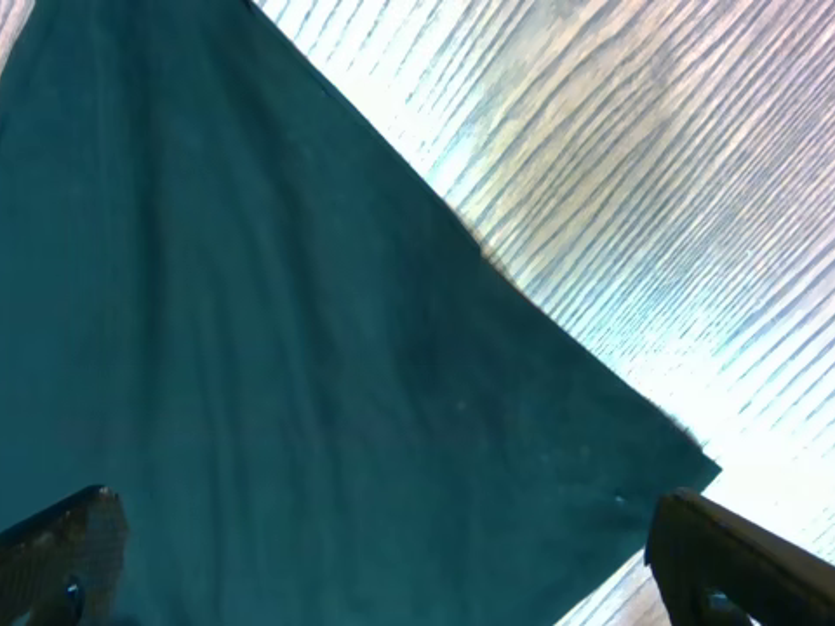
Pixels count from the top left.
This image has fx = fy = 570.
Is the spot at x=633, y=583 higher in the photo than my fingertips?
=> No.
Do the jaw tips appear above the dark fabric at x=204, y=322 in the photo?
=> No.
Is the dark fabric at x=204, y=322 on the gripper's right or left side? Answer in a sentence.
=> Relative to the end effector, the dark fabric at x=204, y=322 falls on the left.
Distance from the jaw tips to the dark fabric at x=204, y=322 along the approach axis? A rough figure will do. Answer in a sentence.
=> The forward offset of the dark fabric at x=204, y=322 from the gripper's fingertips along the gripper's axis is 8 in.
